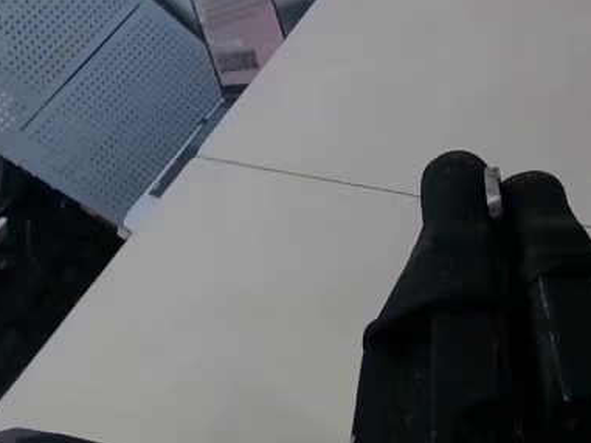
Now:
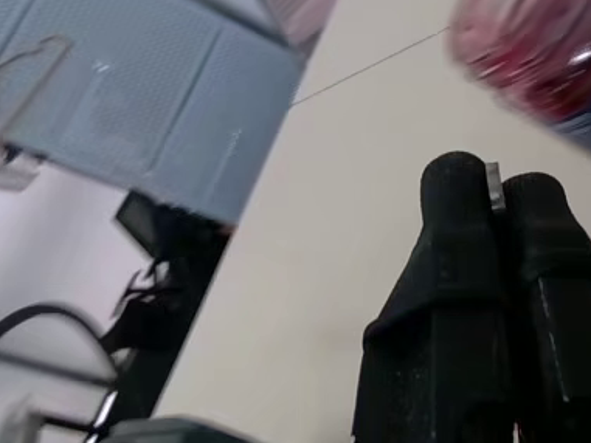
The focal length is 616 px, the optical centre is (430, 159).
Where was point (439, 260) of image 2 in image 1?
on the gripper
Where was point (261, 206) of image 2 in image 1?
[134, 266]
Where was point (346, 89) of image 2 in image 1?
[260, 182]
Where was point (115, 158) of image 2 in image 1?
out of view
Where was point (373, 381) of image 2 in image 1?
on the gripper
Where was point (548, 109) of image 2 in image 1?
out of view
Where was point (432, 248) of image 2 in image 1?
on the gripper
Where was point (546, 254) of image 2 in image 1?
on the gripper
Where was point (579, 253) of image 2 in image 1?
on the gripper
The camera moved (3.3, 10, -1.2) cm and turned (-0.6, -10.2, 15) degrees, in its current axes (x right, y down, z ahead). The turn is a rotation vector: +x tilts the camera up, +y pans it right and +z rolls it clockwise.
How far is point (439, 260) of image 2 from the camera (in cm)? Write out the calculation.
Match in image 1: it moves with the camera, so can't triangulate
Estimated depth: about 7.0 cm
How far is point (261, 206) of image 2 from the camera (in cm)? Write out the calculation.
Match in image 1: (134, 266)
Lens distortion: small
Corrected for the turn = (134, 266) rotated by (0.6, 10.2, -15) degrees = (293, 308)
Disparity in y = 308 - 206 = 102 px
Pixels from centre = 308 - 159 = 149 px
Depth = (focal length * move down - pixels from centre * move ahead) / disparity = (616 * 10 - 149 * (-1.2)) / 102 = (6160 - (-178.8)) / 102 = 6338.8 / 102 = 62.1 cm
